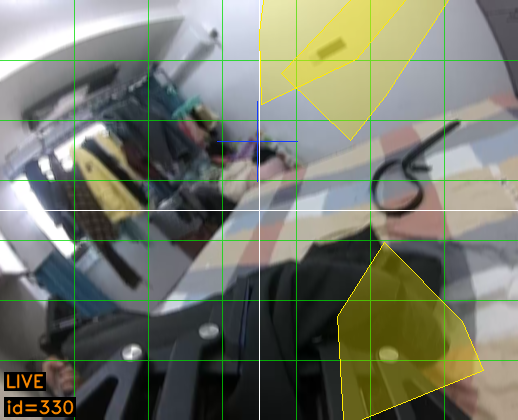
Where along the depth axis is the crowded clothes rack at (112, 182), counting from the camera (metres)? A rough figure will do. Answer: 1.5
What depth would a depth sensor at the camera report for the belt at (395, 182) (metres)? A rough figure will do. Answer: 0.7
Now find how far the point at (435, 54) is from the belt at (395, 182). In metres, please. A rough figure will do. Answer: 1.5
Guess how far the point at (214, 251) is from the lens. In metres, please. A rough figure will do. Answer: 1.3
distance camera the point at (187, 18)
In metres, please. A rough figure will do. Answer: 1.9
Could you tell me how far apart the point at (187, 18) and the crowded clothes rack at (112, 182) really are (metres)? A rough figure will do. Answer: 1.9
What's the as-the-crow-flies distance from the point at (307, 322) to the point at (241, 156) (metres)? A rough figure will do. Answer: 2.5
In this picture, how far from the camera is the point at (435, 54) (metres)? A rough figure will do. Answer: 1.3
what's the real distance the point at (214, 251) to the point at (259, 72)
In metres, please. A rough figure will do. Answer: 1.7
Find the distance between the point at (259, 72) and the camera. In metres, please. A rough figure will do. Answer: 2.1
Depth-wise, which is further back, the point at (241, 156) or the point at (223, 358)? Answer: point at (241, 156)
